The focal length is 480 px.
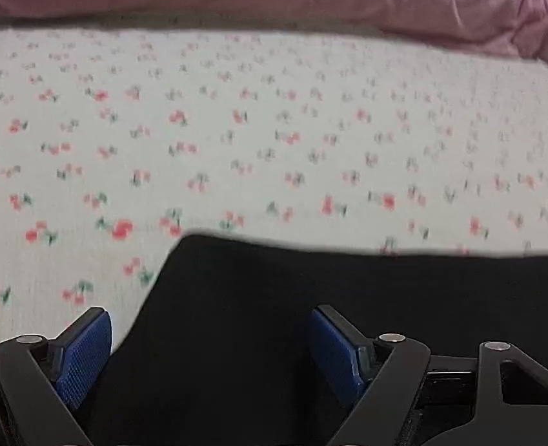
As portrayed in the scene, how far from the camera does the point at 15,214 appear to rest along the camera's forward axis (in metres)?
0.206

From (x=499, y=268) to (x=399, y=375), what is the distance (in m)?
0.157

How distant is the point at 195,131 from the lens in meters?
0.304

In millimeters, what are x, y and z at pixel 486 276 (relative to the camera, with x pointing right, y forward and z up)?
(101, 212, -26)

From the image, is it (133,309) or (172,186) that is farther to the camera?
(172,186)

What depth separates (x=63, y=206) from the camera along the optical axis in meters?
0.220

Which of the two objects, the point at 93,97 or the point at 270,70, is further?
the point at 270,70

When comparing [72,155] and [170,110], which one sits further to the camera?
[170,110]

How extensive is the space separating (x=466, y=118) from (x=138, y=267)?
0.359 m

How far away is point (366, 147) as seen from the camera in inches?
13.26

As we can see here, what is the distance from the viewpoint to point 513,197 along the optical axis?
0.328m

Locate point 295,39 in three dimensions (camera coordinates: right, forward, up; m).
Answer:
(0.028, 0.527, 0.209)

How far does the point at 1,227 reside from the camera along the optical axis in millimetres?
197

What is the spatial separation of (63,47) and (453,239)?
1.161 ft

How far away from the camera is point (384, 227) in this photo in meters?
0.262

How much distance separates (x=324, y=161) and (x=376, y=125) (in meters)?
0.089

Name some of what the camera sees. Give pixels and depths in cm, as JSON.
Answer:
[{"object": "cherry-print bed sheet", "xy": [147, 154], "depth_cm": 27.2}]

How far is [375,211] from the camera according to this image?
0.272 m
